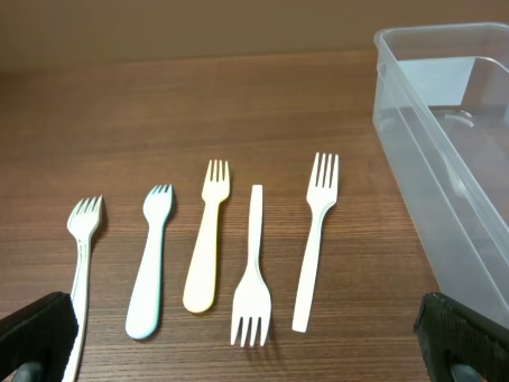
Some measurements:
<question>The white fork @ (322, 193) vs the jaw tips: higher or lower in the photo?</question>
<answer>higher</answer>
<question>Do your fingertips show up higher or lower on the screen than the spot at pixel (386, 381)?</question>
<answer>higher</answer>
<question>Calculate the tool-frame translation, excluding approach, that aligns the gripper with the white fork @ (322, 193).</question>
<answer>right by 68 mm and down by 85 mm</answer>
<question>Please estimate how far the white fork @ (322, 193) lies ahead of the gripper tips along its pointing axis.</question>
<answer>around 226 mm</answer>
